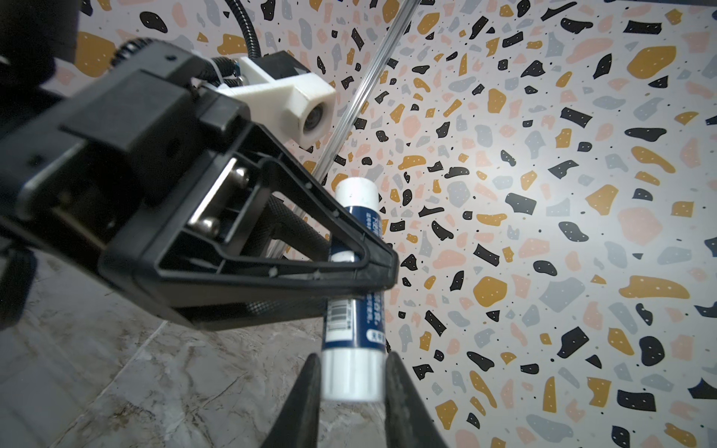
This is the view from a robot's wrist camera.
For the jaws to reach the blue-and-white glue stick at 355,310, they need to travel 0.00 meters right, 0.02 meters up and 0.01 meters forward.
